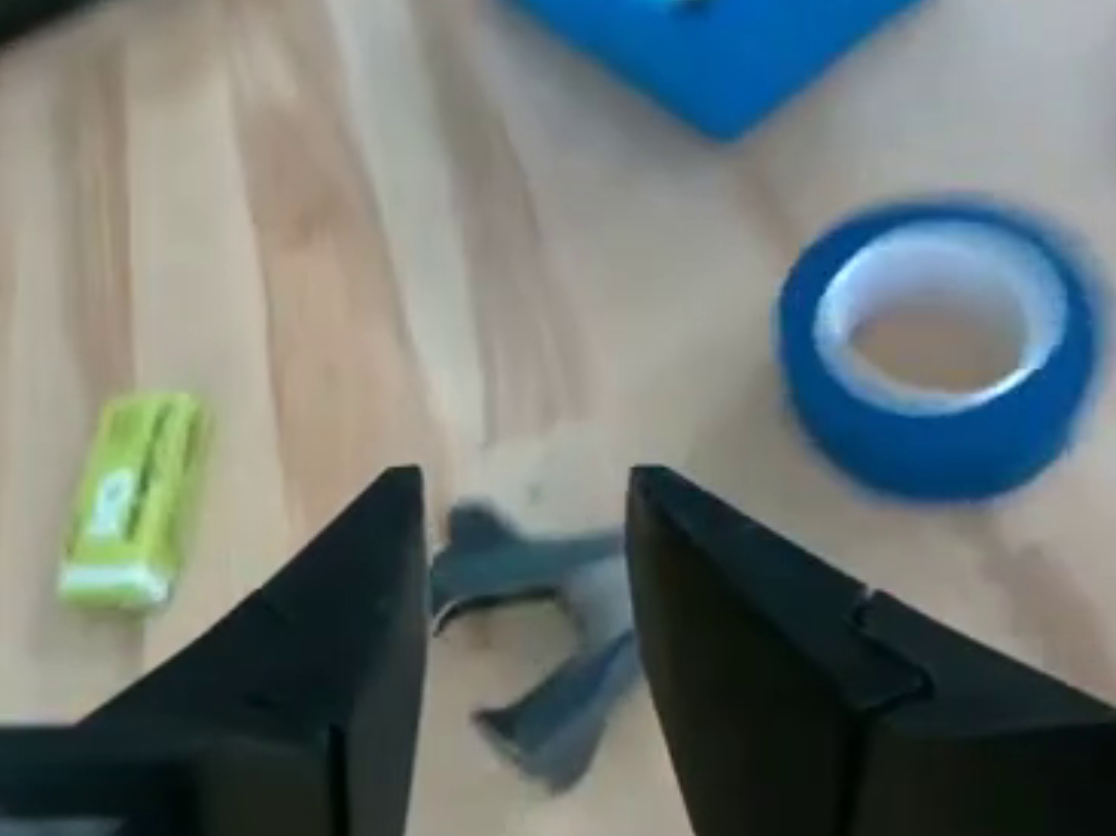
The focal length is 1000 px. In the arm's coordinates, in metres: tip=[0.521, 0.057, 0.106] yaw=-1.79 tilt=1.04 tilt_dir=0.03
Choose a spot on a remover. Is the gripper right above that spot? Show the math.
Remover: at (565, 715)
Where the gripper would land: (729, 757)
Error right in the picture ≈ -0.027 m
Error up in the picture ≈ 0.007 m
Picture right, in the arm's axes = (cos(yaw), sin(yaw)) = (cos(-1.79), sin(-1.79)) = (-0.217, -0.976)
Picture up, in the arm's axes = (-sin(yaw), cos(yaw)) = (0.976, -0.217)
Move = error right × picture right + error up × picture up = -0.027 × (-0.217, -0.976) + 0.007 × (0.976, -0.217) = (0.013, 0.025) m
New position = tip + move = (0.521, 0.057) + (0.013, 0.025) = (0.534, 0.082) m
Distance to move = √(0.013² + 0.025²) = 0.028 m
Lined up (within 0.02 m)? 0.028 ≥ 0.02, so no
